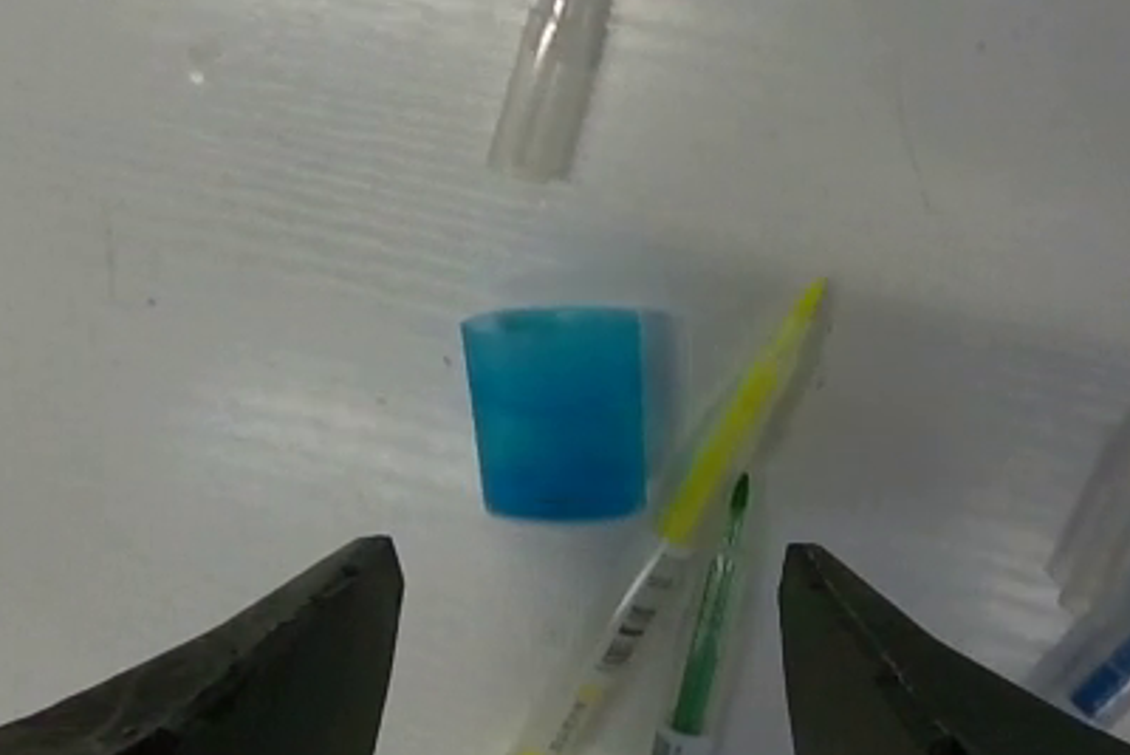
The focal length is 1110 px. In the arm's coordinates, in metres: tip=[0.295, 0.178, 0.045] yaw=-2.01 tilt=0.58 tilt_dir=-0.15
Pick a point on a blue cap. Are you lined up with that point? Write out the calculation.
Blue cap: pixel (555, 371)
Where the gripper would land: (616, 506)
Error right in the picture: about -0.010 m
Error up in the picture: about 0.021 m
Picture right, in the arm's axes = (cos(yaw), sin(yaw)) = (cos(-2.01), sin(-2.01)) = (-0.425, -0.905)
Picture up, in the arm's axes = (-sin(yaw), cos(yaw)) = (0.905, -0.425)
Move = error right * picture right + error up * picture up = -0.010 * (-0.425, -0.905) + 0.021 * (0.905, -0.425) = (0.023, 0.000) m
Goal = tip + move = (0.295, 0.178) + (0.023, 0.000) = (0.318, 0.178) m
Length of the move = sqrt(0.023^2 + 0.000^2) = 0.023 m
Lined up (within 0.02 m)? 0.023 >= 0.02, so no
